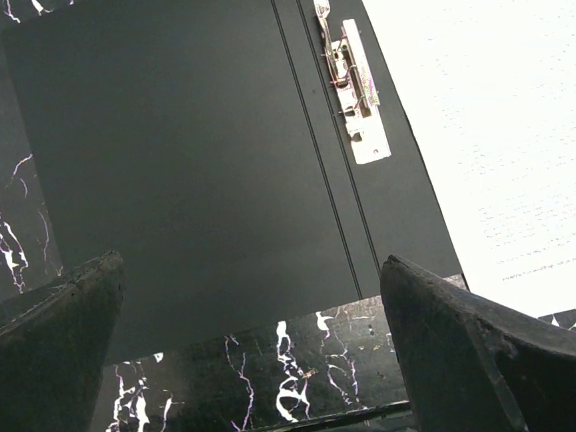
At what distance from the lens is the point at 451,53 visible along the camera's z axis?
34.2 centimetres

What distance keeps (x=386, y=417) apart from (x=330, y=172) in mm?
202

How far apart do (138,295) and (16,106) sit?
0.643 ft

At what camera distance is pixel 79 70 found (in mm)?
354

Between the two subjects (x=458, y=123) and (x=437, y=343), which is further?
(x=458, y=123)

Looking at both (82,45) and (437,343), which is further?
(82,45)

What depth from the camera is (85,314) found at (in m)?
0.113

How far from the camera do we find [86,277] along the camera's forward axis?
0.116m

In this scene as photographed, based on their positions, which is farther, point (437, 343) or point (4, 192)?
point (4, 192)

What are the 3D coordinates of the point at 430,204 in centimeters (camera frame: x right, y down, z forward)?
(11.0, -0.9, 34.5)

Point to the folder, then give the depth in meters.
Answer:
(183, 147), 0.351 meters

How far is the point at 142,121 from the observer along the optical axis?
1.156ft

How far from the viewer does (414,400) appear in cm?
12.4

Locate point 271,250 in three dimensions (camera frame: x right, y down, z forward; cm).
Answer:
(-1.4, 2.8, 35.0)

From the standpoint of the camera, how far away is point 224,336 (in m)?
0.354

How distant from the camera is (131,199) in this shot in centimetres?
35.4

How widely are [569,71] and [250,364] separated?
33.7cm

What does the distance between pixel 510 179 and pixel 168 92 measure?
280mm
